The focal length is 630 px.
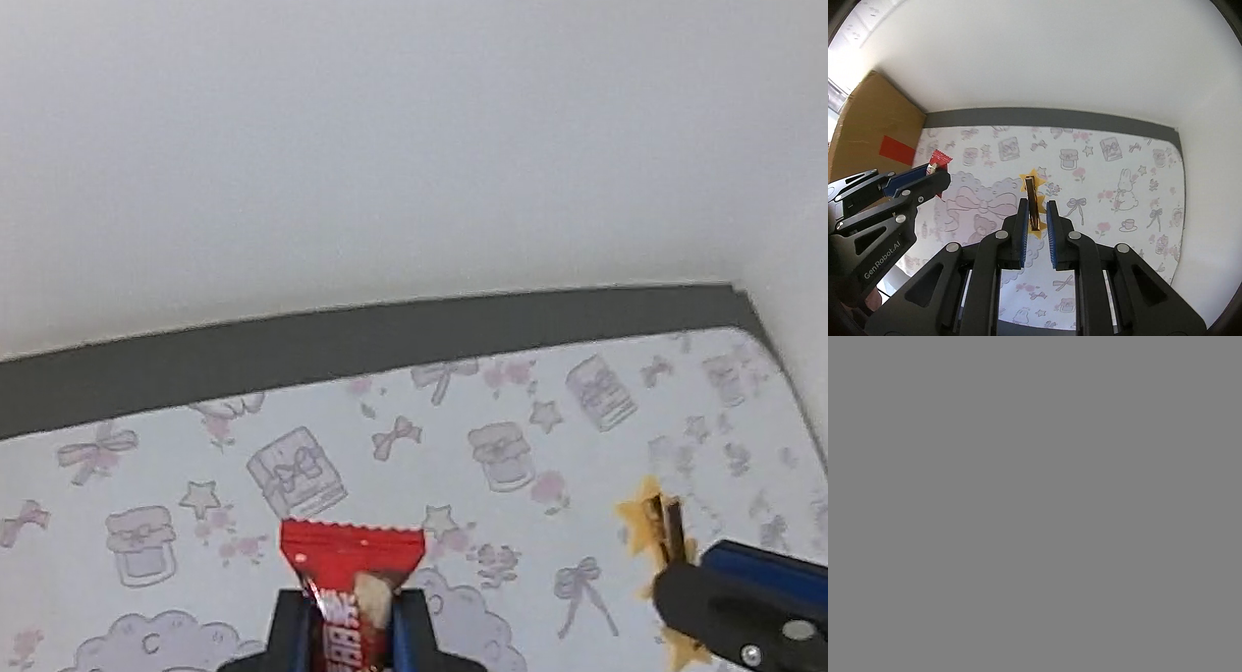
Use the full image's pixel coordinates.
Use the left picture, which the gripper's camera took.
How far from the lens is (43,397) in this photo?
279 millimetres

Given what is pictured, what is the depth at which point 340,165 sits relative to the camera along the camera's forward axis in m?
0.26

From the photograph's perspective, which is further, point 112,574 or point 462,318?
point 462,318

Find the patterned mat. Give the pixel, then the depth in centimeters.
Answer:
[154, 548], 25.7 centimeters

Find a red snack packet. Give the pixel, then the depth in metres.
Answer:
(353, 589), 0.113 metres

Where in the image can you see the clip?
(653, 528)

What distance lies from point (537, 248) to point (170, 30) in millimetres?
248

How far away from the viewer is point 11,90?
0.16m

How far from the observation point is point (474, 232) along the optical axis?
1.101 feet

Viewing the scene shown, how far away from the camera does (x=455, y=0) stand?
202 millimetres

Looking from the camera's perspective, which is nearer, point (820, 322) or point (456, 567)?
point (456, 567)

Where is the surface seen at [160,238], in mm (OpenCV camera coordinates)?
(-108, -45, 255)

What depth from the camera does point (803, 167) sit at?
359 millimetres

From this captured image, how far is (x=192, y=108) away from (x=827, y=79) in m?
0.33

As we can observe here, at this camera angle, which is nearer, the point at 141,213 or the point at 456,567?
the point at 141,213

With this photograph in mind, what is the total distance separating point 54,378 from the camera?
285 mm

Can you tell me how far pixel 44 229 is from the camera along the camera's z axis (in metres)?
0.22

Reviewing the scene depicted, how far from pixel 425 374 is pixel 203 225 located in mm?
151

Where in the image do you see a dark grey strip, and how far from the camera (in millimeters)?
(287, 355), 331 millimeters

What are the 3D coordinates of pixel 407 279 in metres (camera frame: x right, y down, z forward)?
(-0.003, -0.032, 0.356)

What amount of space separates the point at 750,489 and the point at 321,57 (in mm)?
376
